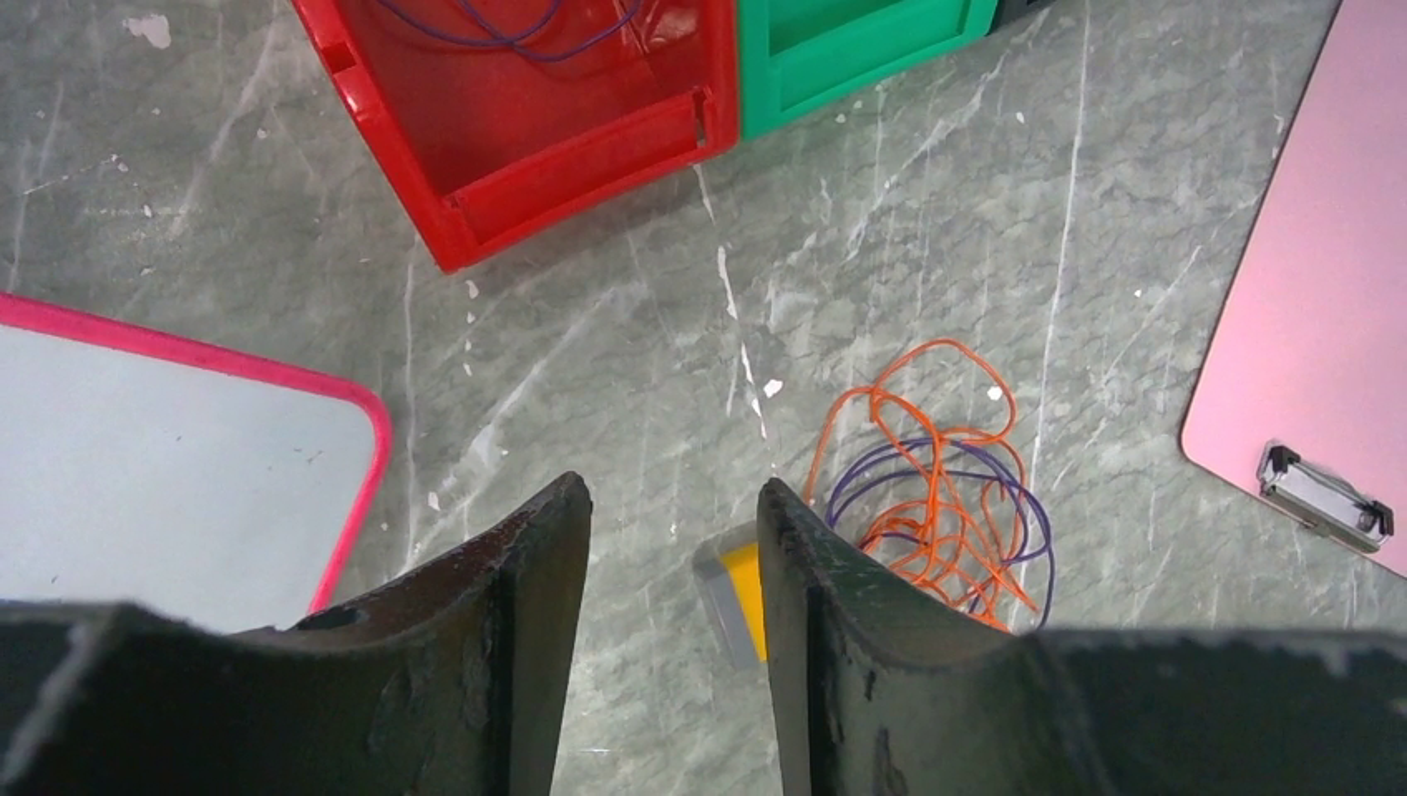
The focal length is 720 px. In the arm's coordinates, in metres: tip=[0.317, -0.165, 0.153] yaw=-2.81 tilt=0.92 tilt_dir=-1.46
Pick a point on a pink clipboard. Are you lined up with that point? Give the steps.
Pink clipboard: pixel (1301, 385)
Going straight down, the gripper lands at: (589, 444)
Offset right in the image ≈ 0.387 m
Offset up in the image ≈ 0.031 m
Image right, in the arm's axes = (cos(yaw), sin(yaw)) = (cos(-2.81), sin(-2.81)) = (-0.946, -0.326)
Image up, in the arm's axes = (-sin(yaw), cos(yaw)) = (0.326, -0.946)
Move = offset right × image right + offset up × image up = 0.387 × (-0.946, -0.326) + 0.031 × (0.326, -0.946) = (-0.356, -0.155) m
Goal = tip + move = (0.317, -0.165) + (-0.356, -0.155) = (-0.039, -0.320) m
Length of the move = √((-0.356)² + (-0.155)²) = 0.388 m
Lined up (within 0.02 m)? 0.388 ≥ 0.02, so no
